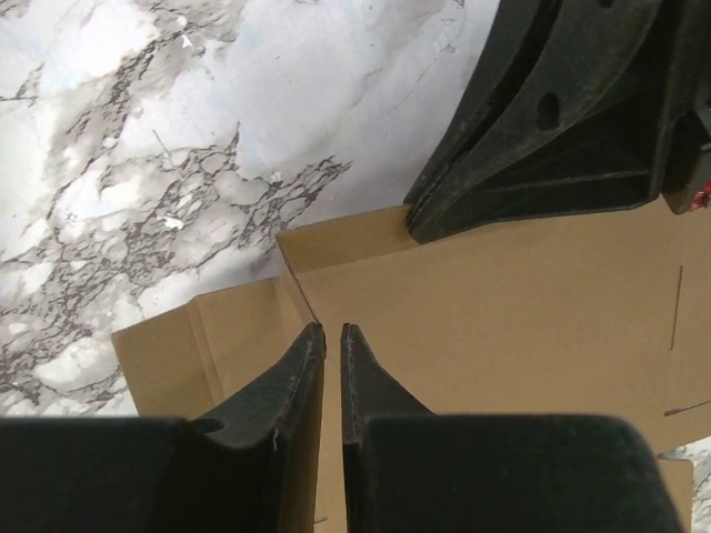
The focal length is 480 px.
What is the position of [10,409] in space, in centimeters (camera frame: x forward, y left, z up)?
(23.2, 16.8, -7.0)

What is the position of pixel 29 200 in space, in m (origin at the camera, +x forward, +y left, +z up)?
(0.224, 0.152, 0.031)

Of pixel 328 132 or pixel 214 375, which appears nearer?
pixel 214 375

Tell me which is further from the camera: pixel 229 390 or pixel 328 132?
pixel 328 132

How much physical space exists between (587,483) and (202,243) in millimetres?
229

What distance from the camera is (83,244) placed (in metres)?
0.230

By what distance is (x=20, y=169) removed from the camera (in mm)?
222

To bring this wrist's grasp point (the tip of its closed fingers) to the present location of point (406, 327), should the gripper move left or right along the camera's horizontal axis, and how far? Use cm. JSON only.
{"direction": "right", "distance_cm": 2.9}

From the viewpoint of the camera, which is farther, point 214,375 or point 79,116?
point 79,116

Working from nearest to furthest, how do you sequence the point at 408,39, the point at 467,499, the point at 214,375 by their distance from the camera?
the point at 467,499, the point at 214,375, the point at 408,39

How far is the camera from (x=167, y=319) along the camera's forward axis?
0.592ft

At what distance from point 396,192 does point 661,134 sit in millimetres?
149

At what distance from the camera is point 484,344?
0.222m

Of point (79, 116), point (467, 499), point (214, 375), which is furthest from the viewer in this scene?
point (79, 116)

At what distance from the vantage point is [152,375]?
18.2 cm

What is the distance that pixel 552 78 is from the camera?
0.106 m

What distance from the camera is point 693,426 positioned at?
27.6 centimetres

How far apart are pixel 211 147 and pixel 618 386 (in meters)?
0.242

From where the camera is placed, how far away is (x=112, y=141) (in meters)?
0.227

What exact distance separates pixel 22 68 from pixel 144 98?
5.3 cm

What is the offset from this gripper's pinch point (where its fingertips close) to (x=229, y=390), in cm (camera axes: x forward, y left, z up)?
(4.4, 4.4, -2.9)

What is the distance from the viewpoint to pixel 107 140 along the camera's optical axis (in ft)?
0.744

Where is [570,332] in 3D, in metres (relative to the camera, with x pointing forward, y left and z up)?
(0.233, -0.105, -0.032)

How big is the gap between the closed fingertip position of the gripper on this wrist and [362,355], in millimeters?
37

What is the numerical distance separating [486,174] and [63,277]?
20.2 centimetres

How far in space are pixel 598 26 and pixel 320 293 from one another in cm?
13.4

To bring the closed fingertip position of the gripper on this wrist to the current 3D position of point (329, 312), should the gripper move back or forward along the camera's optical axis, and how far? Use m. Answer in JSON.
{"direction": "forward", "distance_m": 0.050}
